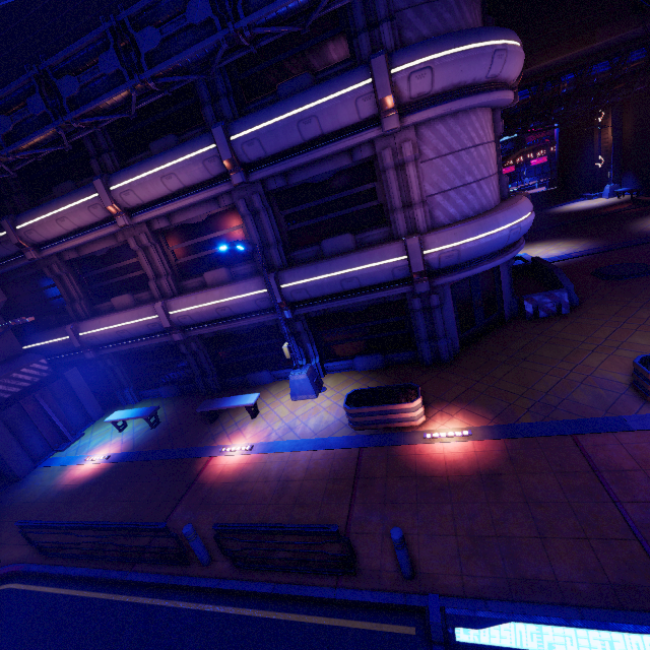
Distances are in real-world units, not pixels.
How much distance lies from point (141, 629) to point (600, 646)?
7785 mm

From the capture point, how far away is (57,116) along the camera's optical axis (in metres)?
8.37

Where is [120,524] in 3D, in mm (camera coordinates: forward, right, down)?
(7137, -4494, 4382)

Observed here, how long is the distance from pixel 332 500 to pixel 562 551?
4419mm

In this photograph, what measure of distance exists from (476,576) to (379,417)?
423 cm

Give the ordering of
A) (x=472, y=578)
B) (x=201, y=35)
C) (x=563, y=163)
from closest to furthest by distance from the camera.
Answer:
(x=472, y=578)
(x=201, y=35)
(x=563, y=163)

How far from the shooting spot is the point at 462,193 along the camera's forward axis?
10.2 meters

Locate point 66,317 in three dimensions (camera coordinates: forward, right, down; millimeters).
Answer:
(15547, -12365, -364)

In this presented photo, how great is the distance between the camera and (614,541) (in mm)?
5355

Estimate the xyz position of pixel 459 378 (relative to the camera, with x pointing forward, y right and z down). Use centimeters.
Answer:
(1065, 441, 175)

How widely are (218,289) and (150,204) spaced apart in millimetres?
3797

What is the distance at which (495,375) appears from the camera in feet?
33.7

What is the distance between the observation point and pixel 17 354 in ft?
45.9

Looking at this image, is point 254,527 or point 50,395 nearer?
point 254,527

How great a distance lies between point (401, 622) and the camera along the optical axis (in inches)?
210

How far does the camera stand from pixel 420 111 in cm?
876

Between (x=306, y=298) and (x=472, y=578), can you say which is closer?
(x=472, y=578)

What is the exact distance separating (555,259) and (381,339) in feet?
41.6

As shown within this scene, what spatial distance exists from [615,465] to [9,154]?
16.4 metres

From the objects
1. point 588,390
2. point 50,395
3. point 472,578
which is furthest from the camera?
point 50,395

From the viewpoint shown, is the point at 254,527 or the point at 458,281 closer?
the point at 254,527

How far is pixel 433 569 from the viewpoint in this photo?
5.75 m

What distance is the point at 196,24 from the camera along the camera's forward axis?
6750 mm
